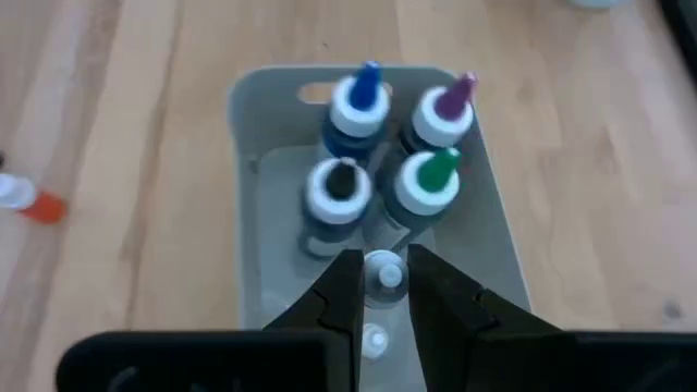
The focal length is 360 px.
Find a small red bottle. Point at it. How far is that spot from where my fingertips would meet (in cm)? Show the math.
Where the fingertips would meet: at (384, 258), depth ≈ 10.9 cm
Small red bottle: at (25, 199), depth ≈ 19.7 cm
Forward = object depth − fingertip depth = 19.7 − 10.9 = 8.8 cm
Right of the fingertips ≈ -19.3 cm
Down from the fingertips ≈ -1.8 cm
Distance = √(forward² + right² + down²) = √(8.8² + (-19.3)² + (-1.8)²) = 21.3 cm
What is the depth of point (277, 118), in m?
0.22
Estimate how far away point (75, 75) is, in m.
0.26
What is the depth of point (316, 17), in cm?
31.3
